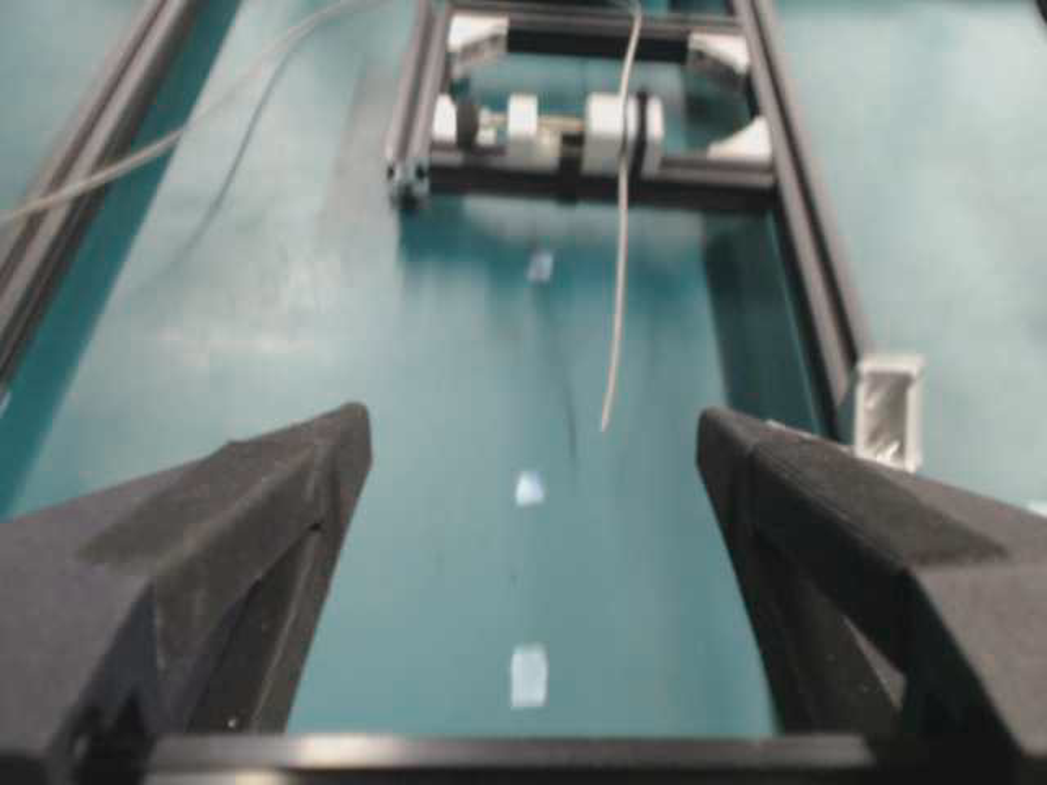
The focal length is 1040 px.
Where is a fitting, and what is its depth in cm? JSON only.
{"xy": [890, 411], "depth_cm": 33.2}
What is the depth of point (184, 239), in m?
0.450
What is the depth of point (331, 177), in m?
0.487
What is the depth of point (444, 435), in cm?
37.7
